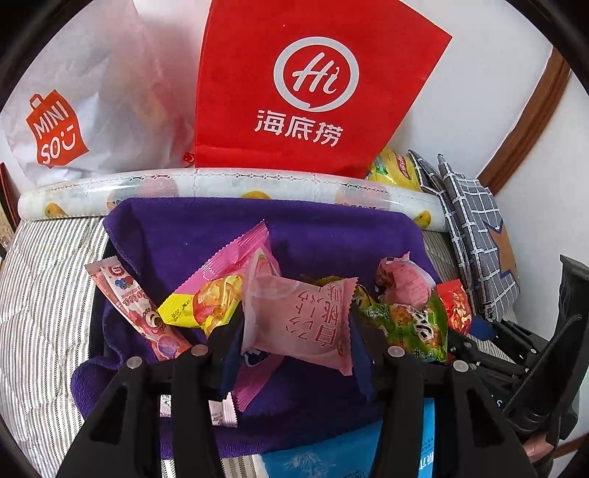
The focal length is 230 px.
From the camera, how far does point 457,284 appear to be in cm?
17.2

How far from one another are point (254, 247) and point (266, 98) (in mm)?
153

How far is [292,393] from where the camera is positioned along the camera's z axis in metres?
0.152

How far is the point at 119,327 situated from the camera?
0.122m

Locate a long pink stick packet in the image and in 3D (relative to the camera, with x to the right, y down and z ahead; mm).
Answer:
[129,309], at (-119, 41, 121)

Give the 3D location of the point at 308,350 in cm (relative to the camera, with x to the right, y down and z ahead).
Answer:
(0.4, 4.6, 9.8)

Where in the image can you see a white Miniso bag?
(73, 99)

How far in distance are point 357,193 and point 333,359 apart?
20.1 cm

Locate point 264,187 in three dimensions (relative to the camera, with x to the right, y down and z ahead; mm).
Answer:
(-34, -62, 215)

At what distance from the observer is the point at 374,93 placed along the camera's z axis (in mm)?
188

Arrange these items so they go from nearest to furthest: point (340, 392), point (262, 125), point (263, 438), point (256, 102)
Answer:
point (263, 438) → point (340, 392) → point (256, 102) → point (262, 125)

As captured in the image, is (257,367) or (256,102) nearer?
(257,367)

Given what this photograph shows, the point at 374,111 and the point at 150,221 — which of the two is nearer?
the point at 150,221

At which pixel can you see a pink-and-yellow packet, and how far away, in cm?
(217,291), 13.2 cm

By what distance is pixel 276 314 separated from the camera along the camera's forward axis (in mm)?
101

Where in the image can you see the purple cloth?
[317, 235]

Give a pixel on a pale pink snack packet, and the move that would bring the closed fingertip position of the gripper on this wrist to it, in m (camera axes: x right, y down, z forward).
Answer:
(300, 323), offset (0.001, -0.002, -0.031)

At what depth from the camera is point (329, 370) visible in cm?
17.1

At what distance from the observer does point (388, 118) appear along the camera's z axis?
0.213m

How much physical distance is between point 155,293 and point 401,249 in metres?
0.273

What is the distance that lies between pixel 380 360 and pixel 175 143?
0.967ft

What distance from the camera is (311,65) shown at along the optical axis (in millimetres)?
160
